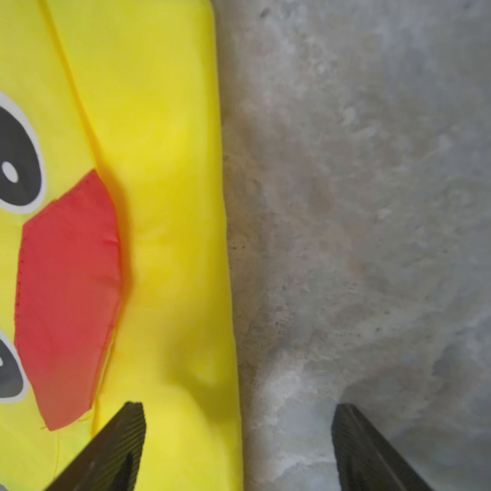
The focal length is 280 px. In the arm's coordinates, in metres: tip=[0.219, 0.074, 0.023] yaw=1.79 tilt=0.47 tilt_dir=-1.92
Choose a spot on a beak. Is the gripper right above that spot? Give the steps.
Beak: pixel (70, 268)
Where the gripper would land: (255, 387)
Error right in the image ≈ -0.075 m
Error up in the image ≈ 0.038 m
Image right, in the arm's axes = (cos(yaw), sin(yaw)) = (cos(1.79), sin(1.79)) = (-0.217, 0.976)
Image up, in the arm's axes = (-sin(yaw), cos(yaw)) = (-0.976, -0.217)
Move = error right × image right + error up × image up = -0.075 × (-0.217, 0.976) + 0.038 × (-0.976, -0.217) = (-0.021, -0.081) m
New position = tip + move = (0.219, 0.074) + (-0.021, -0.081) = (0.198, -0.007) m
Length of the move = √((-0.021)² + (-0.081)²) = 0.084 m
Lined up (within 0.02 m)? 0.084 ≥ 0.02, so no
